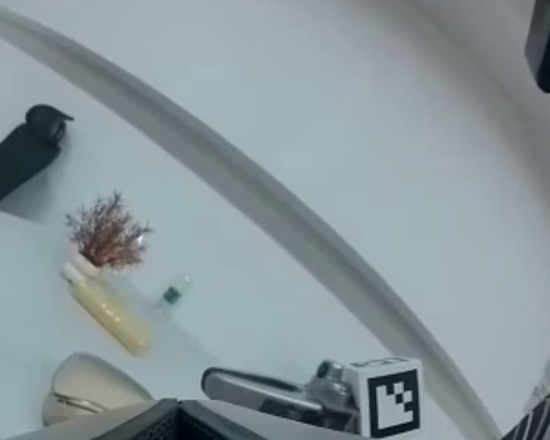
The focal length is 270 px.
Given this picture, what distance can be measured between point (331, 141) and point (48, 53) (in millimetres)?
1589

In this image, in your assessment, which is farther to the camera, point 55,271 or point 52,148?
point 52,148

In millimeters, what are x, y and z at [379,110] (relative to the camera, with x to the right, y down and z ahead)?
(496, -504, 1333)

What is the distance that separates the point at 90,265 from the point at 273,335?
33.16 inches

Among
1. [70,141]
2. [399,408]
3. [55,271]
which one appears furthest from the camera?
[70,141]

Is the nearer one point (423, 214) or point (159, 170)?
point (159, 170)

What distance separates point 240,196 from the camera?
123.9cm

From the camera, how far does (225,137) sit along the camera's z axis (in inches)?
44.15

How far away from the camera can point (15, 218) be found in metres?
0.573

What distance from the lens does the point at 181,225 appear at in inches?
45.15

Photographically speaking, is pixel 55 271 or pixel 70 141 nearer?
pixel 55 271

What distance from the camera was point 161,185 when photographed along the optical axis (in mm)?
1157

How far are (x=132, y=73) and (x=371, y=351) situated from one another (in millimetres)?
1678

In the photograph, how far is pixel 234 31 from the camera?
4.099 ft

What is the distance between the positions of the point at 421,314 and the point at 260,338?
715mm

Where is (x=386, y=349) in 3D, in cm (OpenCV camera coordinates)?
(56.6, 59.1, 129.2)

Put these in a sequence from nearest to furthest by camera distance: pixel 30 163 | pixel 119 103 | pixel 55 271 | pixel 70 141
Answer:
pixel 55 271 < pixel 30 163 < pixel 70 141 < pixel 119 103

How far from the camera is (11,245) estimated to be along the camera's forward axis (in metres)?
0.438

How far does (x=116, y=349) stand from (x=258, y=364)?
79.0cm

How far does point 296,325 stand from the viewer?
3.930ft

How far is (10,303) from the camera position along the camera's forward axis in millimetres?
290

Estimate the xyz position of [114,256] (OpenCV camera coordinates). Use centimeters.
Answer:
(-39.4, 8.5, 60.4)

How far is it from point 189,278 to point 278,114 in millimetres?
795
